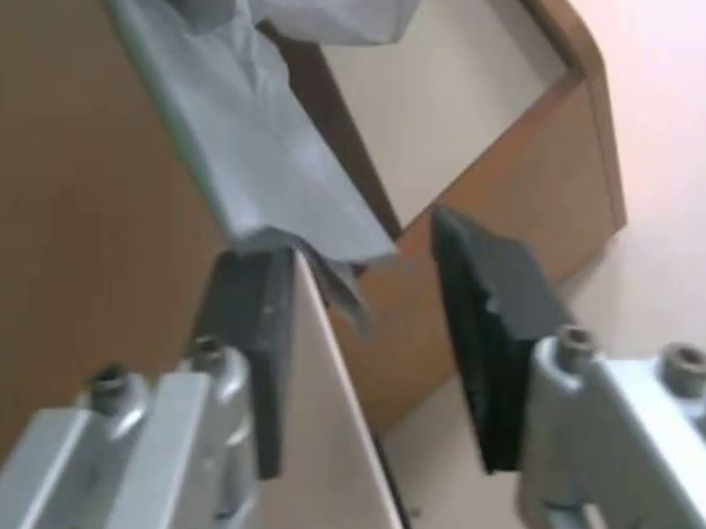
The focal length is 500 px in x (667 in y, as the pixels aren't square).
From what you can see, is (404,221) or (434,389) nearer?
(404,221)

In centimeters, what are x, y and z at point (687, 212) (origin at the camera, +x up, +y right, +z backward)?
(4.4, 37.5, -57.5)

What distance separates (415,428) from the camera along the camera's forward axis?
70.3 centimetres

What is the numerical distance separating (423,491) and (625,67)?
48.4 cm

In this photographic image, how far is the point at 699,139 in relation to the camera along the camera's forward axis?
579 mm

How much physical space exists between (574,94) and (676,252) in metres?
0.313

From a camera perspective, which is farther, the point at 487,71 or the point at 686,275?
the point at 686,275

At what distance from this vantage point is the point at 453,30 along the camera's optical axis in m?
0.405

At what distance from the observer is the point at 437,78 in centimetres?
40.5

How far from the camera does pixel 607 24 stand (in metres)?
0.649

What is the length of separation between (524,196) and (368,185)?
13.0cm

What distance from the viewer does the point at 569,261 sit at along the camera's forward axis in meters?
0.592

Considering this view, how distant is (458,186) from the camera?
0.378 metres

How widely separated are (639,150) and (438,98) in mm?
344

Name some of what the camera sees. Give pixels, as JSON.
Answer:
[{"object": "bag", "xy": [261, 166]}]

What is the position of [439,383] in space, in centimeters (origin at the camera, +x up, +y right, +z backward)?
(-11.8, 11.4, -67.7)

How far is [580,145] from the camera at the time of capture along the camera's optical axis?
40.9cm

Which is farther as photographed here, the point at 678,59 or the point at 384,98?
the point at 678,59
